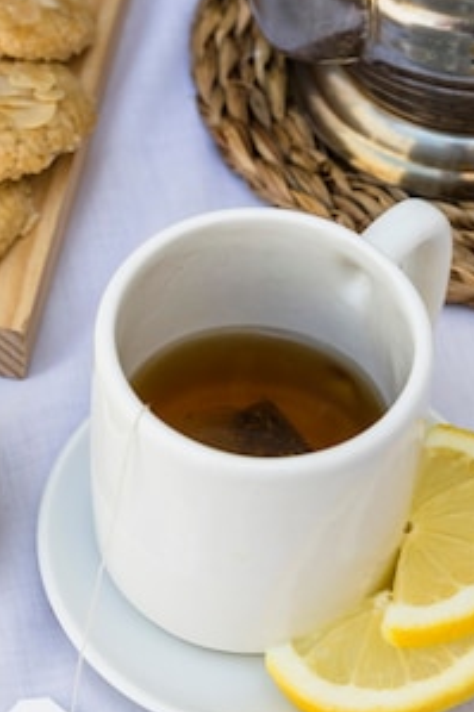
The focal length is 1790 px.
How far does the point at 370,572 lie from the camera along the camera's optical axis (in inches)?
28.0

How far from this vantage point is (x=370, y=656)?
0.71m

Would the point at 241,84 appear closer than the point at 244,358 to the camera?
No

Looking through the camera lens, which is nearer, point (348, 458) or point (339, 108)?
point (348, 458)

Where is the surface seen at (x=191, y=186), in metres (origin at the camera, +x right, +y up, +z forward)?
(-0.02, 0.09, 0.95)

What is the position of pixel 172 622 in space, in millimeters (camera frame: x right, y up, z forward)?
(-26, -106, 727)

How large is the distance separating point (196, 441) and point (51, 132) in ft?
0.83

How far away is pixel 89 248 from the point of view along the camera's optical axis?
92 cm

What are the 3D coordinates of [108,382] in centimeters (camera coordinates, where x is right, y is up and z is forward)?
(-5, -1, 66)

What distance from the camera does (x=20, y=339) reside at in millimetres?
846

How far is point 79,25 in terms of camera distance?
94 centimetres

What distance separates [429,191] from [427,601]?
279mm

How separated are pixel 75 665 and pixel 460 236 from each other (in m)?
0.29

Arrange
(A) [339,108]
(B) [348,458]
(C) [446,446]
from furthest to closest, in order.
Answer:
(A) [339,108], (C) [446,446], (B) [348,458]

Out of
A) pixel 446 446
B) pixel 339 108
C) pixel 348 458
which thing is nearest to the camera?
pixel 348 458

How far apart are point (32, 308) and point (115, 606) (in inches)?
6.5

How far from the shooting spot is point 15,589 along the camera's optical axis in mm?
799

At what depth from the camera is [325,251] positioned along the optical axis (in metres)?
0.71

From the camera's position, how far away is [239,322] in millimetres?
749

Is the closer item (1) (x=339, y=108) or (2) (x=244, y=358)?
(2) (x=244, y=358)

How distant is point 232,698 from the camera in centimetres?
73

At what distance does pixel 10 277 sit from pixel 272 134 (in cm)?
17

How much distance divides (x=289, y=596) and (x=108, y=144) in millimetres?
350
